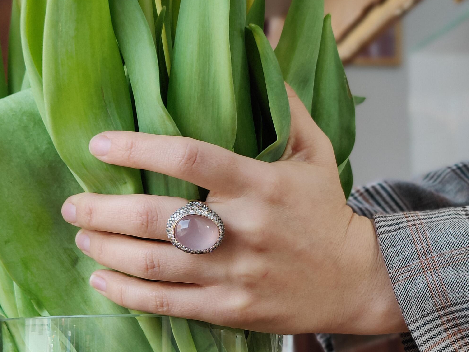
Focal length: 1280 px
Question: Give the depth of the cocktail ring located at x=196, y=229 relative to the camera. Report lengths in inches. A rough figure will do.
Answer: approx. 26 inches

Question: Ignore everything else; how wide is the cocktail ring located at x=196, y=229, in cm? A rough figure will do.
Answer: approx. 3 centimetres

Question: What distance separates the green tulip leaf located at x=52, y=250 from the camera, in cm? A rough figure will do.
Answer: approx. 65 centimetres

